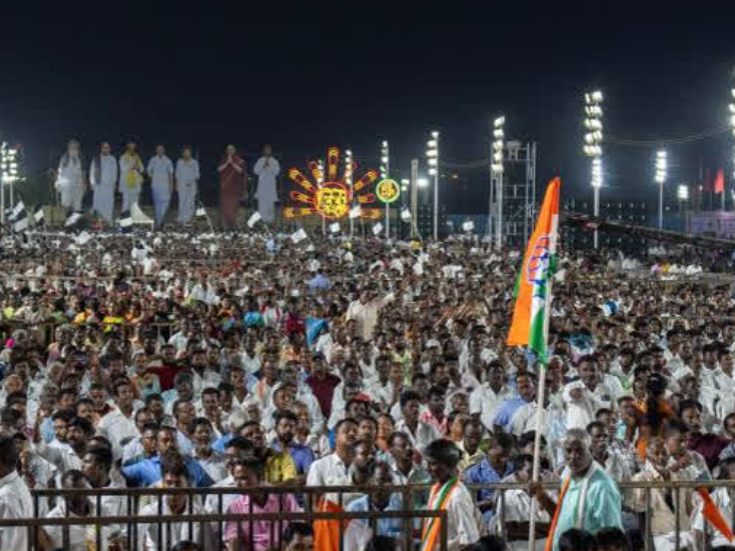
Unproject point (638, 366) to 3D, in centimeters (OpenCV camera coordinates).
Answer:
(281, 95, 1504)

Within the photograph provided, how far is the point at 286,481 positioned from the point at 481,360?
23.4 ft

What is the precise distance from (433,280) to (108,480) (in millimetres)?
25234

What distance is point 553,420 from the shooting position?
13.1m

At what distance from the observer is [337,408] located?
13888 millimetres

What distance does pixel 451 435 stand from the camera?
1102cm

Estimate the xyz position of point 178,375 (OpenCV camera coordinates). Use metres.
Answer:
(-1.87, 0.99, 14.03)

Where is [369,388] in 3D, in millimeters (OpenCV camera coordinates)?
(18, 1193, 15078)

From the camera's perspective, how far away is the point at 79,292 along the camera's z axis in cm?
2539

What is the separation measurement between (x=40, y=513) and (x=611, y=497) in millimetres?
3235

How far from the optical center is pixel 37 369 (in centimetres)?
1449

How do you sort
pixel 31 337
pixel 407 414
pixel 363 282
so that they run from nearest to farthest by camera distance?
1. pixel 407 414
2. pixel 31 337
3. pixel 363 282

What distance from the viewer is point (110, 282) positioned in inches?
1243

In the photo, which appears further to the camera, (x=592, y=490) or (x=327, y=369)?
(x=327, y=369)

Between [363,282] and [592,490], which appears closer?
[592,490]

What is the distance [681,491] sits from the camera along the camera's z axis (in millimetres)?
8790

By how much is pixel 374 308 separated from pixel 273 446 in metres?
11.2

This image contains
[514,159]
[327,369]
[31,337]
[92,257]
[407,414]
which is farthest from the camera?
[514,159]

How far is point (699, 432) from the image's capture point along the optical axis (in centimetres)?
1115

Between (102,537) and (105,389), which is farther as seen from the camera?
(105,389)

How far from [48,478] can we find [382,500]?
2166mm

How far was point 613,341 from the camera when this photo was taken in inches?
715

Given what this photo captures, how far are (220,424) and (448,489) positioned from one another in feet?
14.5
